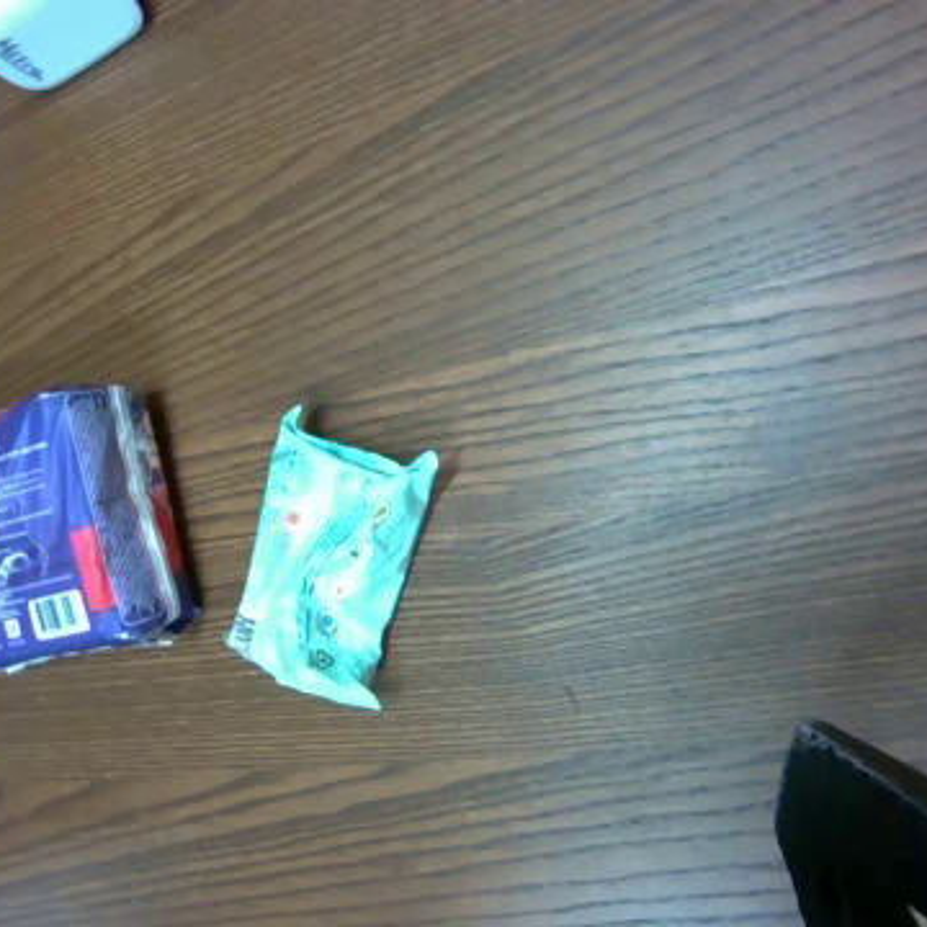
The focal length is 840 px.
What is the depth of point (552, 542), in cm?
33.8
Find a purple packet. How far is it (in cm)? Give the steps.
Pixel: (37, 480)
Edge pixels: (17, 404), (75, 652)
Size in the image = √((75 − 17)² + (652 − 404)²) = 255 px
True size ≈ 11.7 cm
Depth = focal length × true size ÷ size in the image = 840 × 11.7 ÷ 255 = 38.5 cm
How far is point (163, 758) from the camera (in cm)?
42.3
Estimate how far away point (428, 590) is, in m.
0.36
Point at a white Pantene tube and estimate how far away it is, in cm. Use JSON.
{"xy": [37, 39], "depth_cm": 41.9}
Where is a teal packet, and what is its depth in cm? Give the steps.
Pixel: (346, 500)
Edge pixels: (300, 687), (357, 452)
Size in the image = √((357 − 300)² + (687 − 452)²) = 242 px
True size ≈ 10.3 cm
Depth = focal length × true size ÷ size in the image = 840 × 10.3 ÷ 242 = 35.8 cm
